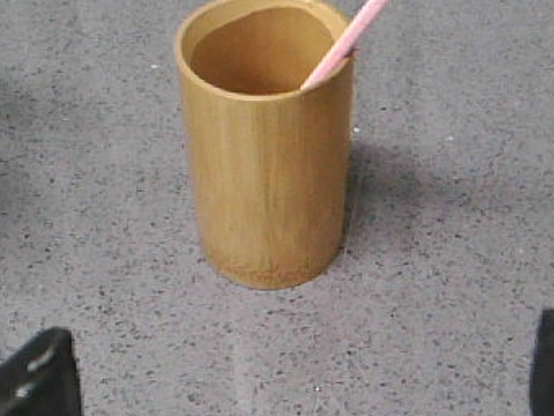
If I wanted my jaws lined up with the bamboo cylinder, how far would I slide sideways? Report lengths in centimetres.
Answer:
2 left
